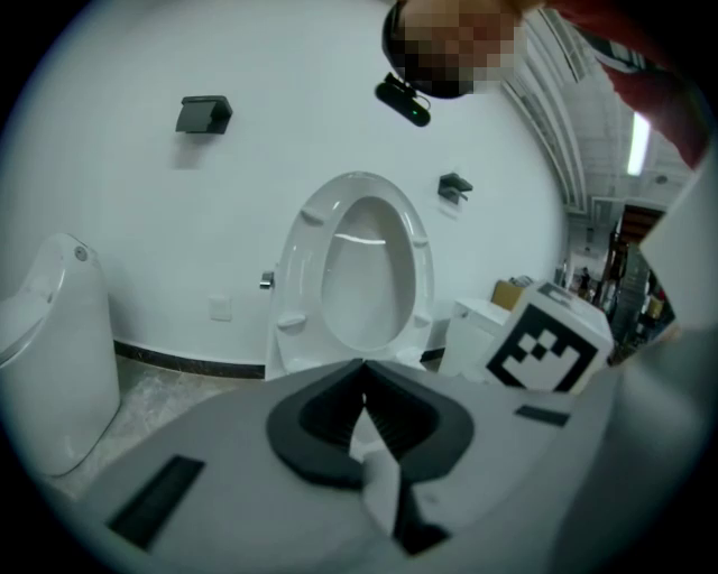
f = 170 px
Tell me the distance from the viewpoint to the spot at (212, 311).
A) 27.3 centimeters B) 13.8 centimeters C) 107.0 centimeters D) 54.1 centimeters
D)
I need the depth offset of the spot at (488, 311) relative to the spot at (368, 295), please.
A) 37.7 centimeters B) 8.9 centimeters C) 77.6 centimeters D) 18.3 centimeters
A)
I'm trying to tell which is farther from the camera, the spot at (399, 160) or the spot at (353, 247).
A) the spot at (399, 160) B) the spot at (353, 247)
A)
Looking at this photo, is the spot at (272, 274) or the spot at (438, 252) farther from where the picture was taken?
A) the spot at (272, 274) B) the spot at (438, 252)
B)
